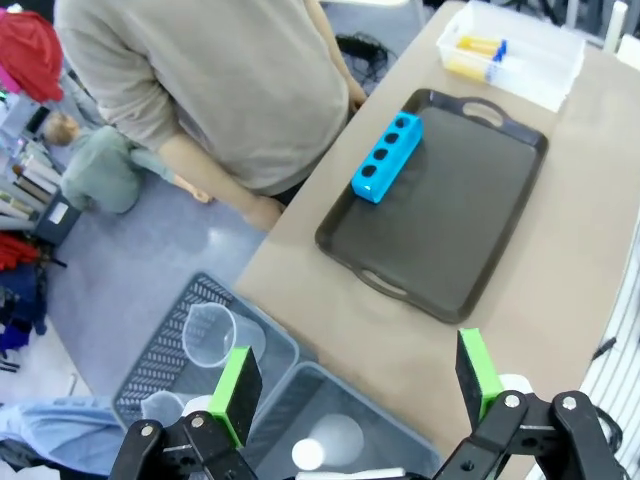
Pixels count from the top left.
From the lens, the point at (x=173, y=208) is about 204 cm away.
Looking at the point at (x=452, y=109) and the point at (x=236, y=241), the camera sits closer to the point at (x=452, y=109).
Taking depth into account, the point at (x=174, y=164) and the point at (x=452, y=109) are 55 cm apart.
The range from the camera to the point at (x=548, y=104) is 59 cm.
The camera's distance to the point at (x=257, y=344) comes out to 56 cm.
